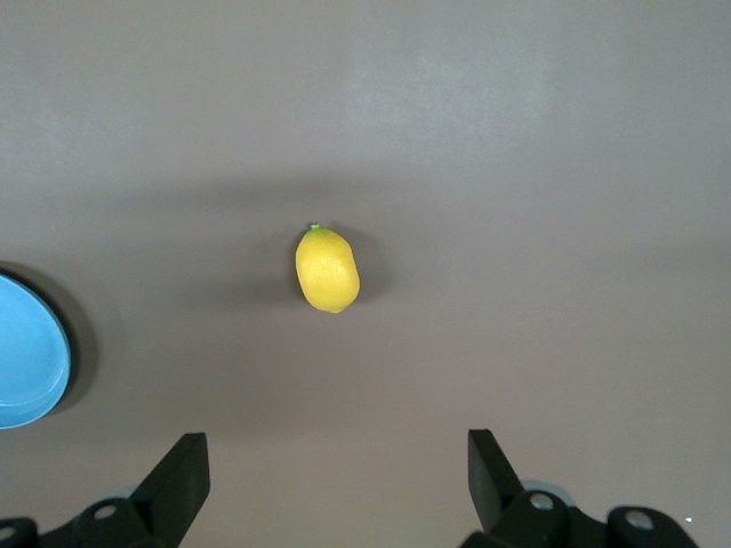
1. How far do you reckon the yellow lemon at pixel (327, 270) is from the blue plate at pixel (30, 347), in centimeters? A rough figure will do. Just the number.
37
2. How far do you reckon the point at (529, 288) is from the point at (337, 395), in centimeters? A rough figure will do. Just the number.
25
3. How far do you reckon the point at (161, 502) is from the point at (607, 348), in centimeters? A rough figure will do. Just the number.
52
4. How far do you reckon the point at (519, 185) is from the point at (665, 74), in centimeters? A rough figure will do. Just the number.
17
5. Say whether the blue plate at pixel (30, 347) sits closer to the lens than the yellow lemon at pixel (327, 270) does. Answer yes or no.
no
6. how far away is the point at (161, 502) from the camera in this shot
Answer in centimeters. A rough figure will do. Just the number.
12
